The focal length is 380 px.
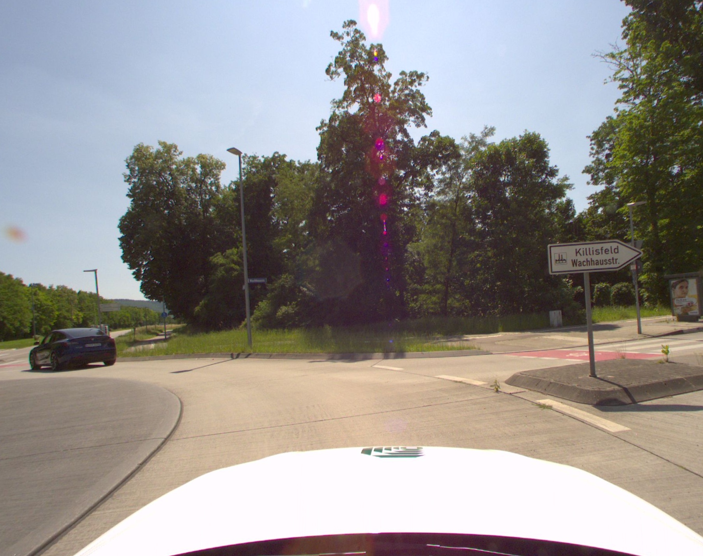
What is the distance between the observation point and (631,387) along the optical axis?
17.0 feet

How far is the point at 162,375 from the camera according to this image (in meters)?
11.0

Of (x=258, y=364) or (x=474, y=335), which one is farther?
(x=474, y=335)

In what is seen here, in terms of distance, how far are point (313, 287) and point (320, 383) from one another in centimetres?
2021

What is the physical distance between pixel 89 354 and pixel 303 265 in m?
20.1

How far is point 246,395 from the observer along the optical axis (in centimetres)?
737

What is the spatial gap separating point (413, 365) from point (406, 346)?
7.87 ft

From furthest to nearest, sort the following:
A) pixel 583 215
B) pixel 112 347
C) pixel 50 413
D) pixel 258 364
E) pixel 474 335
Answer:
pixel 583 215 → pixel 474 335 → pixel 112 347 → pixel 258 364 → pixel 50 413

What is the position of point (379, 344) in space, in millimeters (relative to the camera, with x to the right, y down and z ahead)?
(1025, 2326, 13277)

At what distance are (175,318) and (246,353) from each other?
35.8m

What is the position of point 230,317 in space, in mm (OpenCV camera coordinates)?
(-11857, 3894, 38845)

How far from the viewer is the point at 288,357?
14.1 metres

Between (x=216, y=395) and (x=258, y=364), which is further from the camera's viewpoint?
(x=258, y=364)

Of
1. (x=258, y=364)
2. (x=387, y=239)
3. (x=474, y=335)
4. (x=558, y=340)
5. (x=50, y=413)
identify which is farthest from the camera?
(x=387, y=239)

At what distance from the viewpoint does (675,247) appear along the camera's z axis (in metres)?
24.4

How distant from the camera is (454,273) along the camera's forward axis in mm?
28789

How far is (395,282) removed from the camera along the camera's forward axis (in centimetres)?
2625

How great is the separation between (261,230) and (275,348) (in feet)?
112

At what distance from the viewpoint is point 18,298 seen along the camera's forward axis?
272ft

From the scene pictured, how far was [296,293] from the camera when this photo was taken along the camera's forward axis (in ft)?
108

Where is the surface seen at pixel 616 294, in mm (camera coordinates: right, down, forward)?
(20743, 1233, 27643)

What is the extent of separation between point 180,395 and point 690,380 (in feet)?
29.9

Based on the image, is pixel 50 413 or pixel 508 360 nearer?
pixel 50 413
